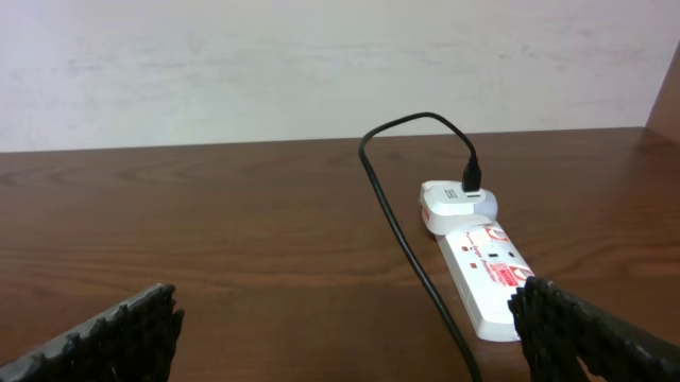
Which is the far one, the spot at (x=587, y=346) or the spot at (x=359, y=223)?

The spot at (x=359, y=223).

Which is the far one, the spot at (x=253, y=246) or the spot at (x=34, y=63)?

The spot at (x=34, y=63).

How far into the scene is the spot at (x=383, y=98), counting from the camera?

Around 58.5 cm.

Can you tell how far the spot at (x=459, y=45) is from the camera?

Around 54.4 cm.

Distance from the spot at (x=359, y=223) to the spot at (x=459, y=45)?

Around 34.9 cm.

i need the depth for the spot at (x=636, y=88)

Around 58.2 cm.

